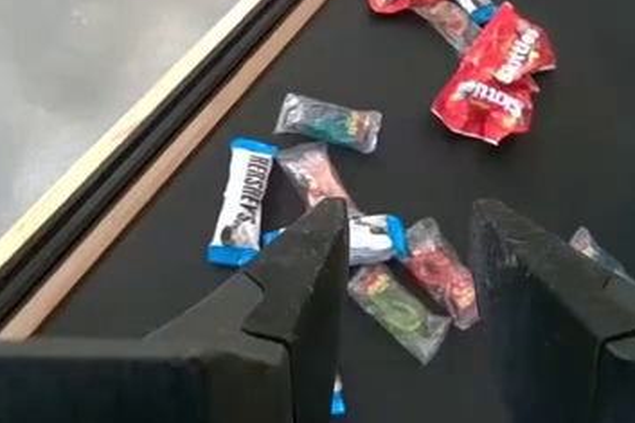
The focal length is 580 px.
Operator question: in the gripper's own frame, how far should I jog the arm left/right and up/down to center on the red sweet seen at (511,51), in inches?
4.4 inches right, then 2.0 inches down
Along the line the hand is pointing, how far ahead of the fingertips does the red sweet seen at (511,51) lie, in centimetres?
37.9 centimetres
